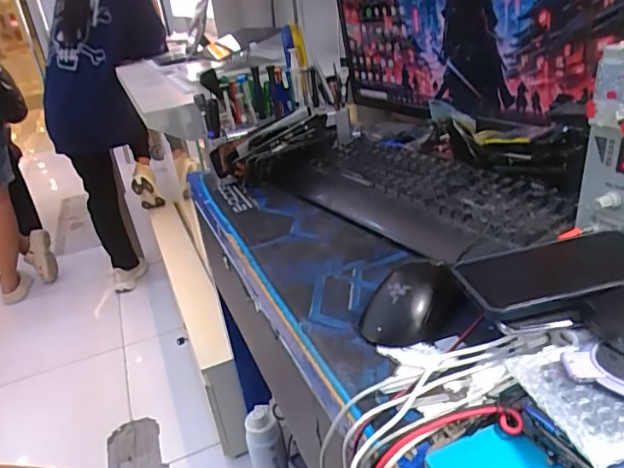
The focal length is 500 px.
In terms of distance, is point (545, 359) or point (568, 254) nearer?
point (545, 359)

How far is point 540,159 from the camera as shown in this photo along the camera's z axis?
612mm

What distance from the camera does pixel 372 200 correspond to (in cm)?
69.2

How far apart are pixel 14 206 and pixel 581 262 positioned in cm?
263.0

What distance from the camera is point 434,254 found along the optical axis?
1.843 ft

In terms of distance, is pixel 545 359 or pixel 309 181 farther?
pixel 309 181

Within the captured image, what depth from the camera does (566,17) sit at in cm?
59.7

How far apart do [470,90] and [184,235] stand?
156.3 centimetres

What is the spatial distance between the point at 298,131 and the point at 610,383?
24.31 inches

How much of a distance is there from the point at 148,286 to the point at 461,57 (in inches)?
88.49

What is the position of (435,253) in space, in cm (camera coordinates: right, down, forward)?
(13.9, 2.1, 56.1)

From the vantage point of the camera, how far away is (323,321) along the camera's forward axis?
0.49m

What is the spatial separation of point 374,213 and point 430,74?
1.048ft

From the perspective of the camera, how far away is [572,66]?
609 millimetres

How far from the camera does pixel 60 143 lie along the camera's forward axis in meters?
1.95

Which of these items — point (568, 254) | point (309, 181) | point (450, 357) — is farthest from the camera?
point (309, 181)

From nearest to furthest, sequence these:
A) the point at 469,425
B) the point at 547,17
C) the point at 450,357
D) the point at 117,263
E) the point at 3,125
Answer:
the point at 469,425 → the point at 450,357 → the point at 547,17 → the point at 3,125 → the point at 117,263

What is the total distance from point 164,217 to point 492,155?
1.81 m

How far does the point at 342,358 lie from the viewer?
436mm

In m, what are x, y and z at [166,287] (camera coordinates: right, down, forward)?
(-0.744, 0.274, 2.573)

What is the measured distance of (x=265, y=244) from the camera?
661 millimetres

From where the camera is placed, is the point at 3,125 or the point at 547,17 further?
the point at 3,125

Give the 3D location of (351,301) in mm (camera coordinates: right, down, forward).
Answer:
(40, 69, 512)
